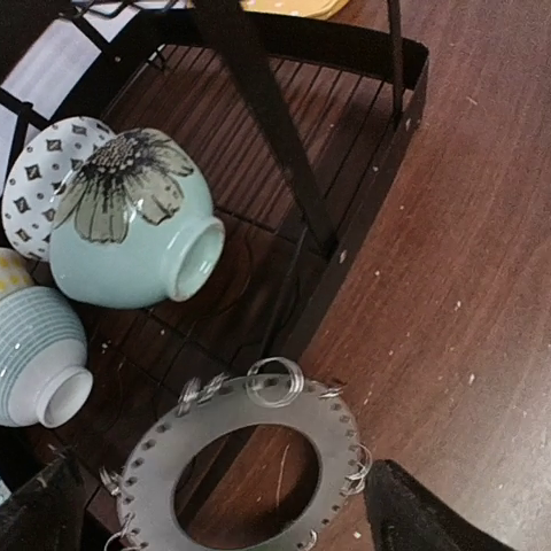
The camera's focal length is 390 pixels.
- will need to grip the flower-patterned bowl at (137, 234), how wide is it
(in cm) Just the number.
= 8.9
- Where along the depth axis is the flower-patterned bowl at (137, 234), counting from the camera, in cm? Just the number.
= 19.0
